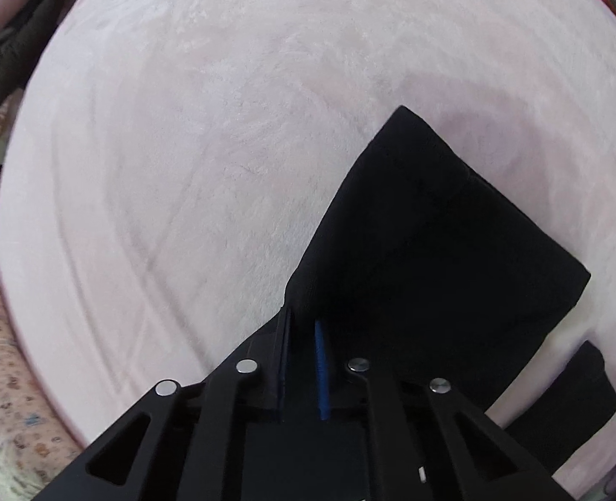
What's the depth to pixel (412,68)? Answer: 9.1 centimetres
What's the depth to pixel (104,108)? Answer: 13.4 centimetres
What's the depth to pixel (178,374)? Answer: 14.0 centimetres
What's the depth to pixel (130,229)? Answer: 13.6 centimetres
